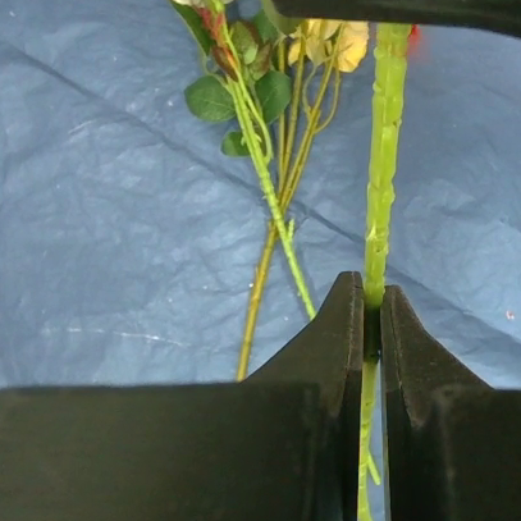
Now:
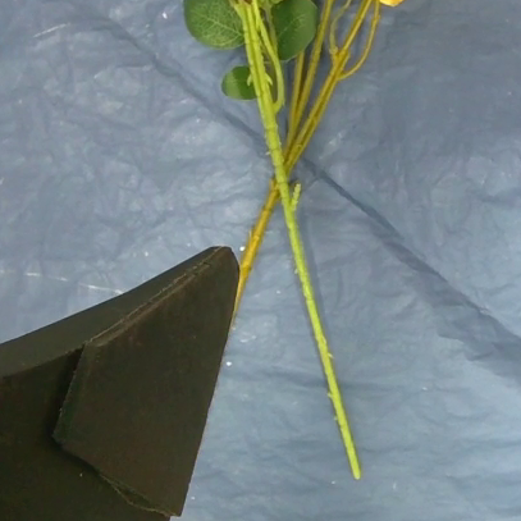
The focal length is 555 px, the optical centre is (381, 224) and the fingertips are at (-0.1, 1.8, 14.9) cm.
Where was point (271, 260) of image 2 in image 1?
[277, 291]
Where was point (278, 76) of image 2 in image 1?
[265, 135]
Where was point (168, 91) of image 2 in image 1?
[177, 162]
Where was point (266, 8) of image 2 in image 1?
[251, 84]
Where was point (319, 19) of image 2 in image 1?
[293, 87]
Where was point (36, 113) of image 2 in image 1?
[71, 193]
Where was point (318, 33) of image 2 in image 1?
[293, 98]
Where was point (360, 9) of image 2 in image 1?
[324, 77]
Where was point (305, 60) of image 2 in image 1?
[285, 121]
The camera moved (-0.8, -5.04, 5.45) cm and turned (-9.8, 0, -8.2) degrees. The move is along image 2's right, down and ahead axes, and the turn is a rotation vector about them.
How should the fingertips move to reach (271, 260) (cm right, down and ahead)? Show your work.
Same point in image 1: (277, 291)
Lens distortion: small
Corrected for the turn = (277, 291) rotated by (9.8, 0, 8.2) degrees = (276, 181)
Shift in y = 181 − 260 = -79 px
Pixels from centre = 181 − 224 = -43 px
Depth = (focal length × move down − pixels from centre × move ahead) / shift = (555 × (-5.04) − (-43) × 5.45) / (-79) = (-2797.2 − (-234.35)) / (-79) = -2562.85 / (-79) = 32.4 cm
Right of the camera = (x − centre x) × depth / focal length = (271 − 381) × 32.4 / 555 = -6.4 cm
Down from the camera = (y − centre y) × depth / focal length = (260 − 224) × 32.4 / 555 = 2.1 cm
Offset = (right, down, depth) − fingertips = (-6.4, 2.1, 32.4) − (-0.1, 1.8, 14.9) = (-6.3, 0.3, 17.5) cm
Is that point where the fingertips would close? no
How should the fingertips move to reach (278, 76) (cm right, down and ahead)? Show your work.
Same point in image 1: (265, 135)
Lens distortion: small
Corrected for the turn = (265, 135) rotated by (9.8, 0, 8.2) degrees = (281, 17)
Shift in y = 17 − 76 = -59 px
Pixels from centre = 17 − 224 = -207 px
Depth = (focal length × move down − pixels from centre × move ahead) / shift = (555 × (-5.04) − (-207) × 5.45) / (-59) = (-2797.2 − (-1128.15)) / (-59) = -1669.05 / (-59) = 28.3 cm
Right of the camera = (x − centre x) × depth / focal length = (278 − 381) × 28.3 / 555 = -5.3 cm
Down from the camera = (y − centre y) × depth / focal length = (76 − 224) × 28.3 / 555 = -7.5 cm
Offset = (right, down, depth) − fingertips = (-5.3, -7.5, 28.3) − (-0.1, 1.8, 14.9) = (-5.2, -9.3, 13.4) cm
Is that point where the fingertips would close? no
